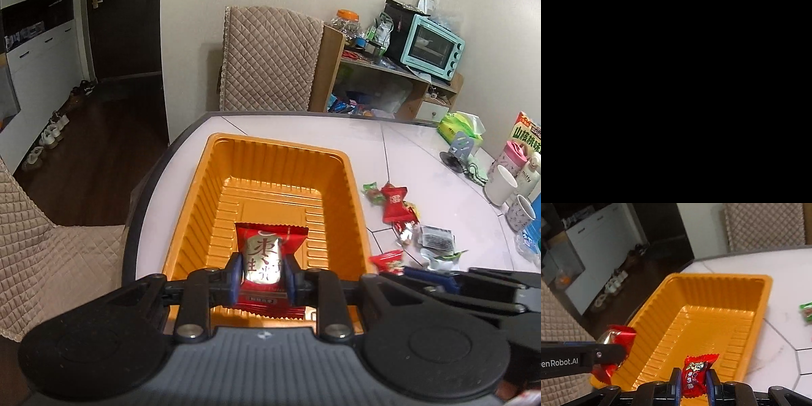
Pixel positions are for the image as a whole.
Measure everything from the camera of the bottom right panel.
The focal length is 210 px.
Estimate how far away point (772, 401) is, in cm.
8.2
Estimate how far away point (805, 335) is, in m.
0.310
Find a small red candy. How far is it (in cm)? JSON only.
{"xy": [695, 376], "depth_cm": 13.6}
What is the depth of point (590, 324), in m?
1.960
